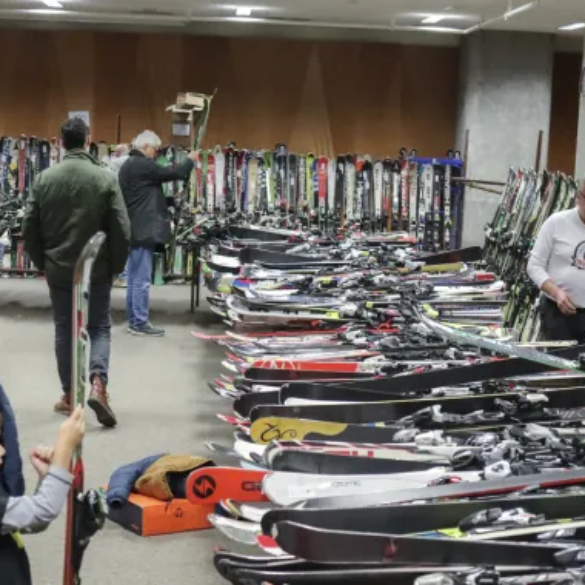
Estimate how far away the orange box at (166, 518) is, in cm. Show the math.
Edge pixels: (107, 514), (211, 525)
Actual size ≈ 31.7 cm
Size in the image = √((211 - 107)² + (525 - 514)²) = 105 px
Focal length ≈ 1280 px
Distance from the camera = focal length × actual size / size in the image = 1280 × 31.7 / 105 = 386.4 cm
